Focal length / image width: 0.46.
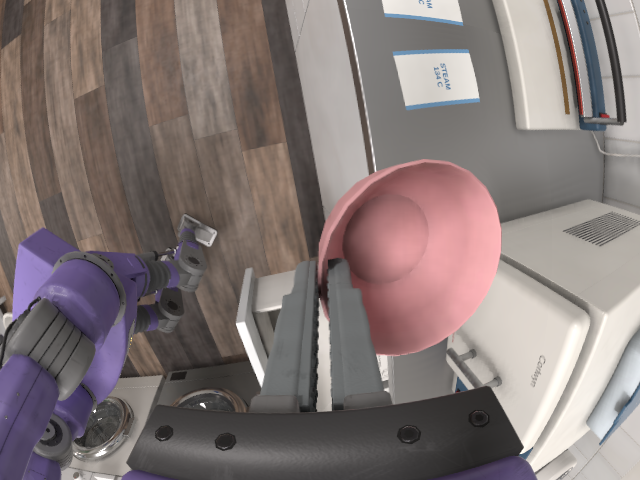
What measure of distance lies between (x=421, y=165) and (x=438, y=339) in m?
0.11

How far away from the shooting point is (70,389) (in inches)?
10.20

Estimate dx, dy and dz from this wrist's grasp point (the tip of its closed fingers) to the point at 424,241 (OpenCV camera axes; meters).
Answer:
(0.075, -0.018, 0.043)

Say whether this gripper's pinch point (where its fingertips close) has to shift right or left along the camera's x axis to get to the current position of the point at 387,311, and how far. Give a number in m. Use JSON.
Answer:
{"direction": "right", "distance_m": 0.046}

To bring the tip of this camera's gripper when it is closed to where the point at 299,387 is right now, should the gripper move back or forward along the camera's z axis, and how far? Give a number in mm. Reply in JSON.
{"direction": "back", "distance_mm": 91}

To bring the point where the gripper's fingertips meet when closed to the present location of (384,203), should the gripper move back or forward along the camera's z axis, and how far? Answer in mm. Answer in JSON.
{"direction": "forward", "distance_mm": 27}

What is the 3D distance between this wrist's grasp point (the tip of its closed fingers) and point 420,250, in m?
0.09

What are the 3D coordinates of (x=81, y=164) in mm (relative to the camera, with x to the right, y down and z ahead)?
(-1135, -359, 1056)

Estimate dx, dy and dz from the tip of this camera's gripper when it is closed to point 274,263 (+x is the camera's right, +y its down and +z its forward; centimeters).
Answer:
(-21.3, 9.0, 119.0)

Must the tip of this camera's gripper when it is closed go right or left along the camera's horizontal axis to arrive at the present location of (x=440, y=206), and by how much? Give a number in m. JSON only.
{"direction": "right", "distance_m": 0.081}

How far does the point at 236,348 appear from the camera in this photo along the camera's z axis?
1469mm

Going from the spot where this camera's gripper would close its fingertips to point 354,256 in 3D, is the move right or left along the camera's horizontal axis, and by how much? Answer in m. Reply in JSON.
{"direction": "right", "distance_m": 0.022}

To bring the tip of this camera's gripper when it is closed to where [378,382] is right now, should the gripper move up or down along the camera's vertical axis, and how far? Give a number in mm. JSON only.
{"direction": "down", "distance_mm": 21}

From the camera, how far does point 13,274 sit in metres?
1.11

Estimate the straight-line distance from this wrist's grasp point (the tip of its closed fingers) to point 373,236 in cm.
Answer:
5.3

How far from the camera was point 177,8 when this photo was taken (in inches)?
36.39

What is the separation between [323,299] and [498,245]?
11.5 cm

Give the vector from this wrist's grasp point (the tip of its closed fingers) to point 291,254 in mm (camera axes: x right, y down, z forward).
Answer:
(-133, 48, 1189)

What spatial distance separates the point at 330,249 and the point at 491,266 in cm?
10.7

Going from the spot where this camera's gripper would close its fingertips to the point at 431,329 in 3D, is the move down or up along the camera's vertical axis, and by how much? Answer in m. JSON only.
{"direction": "down", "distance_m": 0.042}
